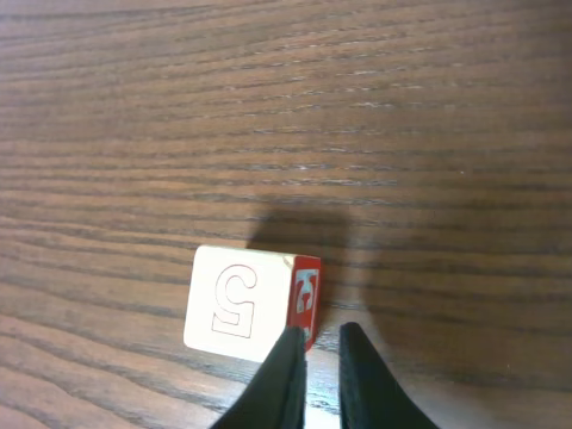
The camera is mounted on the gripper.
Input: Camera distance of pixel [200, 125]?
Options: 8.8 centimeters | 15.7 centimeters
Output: 15.7 centimeters
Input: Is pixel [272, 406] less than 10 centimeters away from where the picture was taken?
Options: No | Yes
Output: Yes
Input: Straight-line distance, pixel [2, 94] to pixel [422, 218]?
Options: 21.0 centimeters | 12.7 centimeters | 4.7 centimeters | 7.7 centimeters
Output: 21.0 centimeters
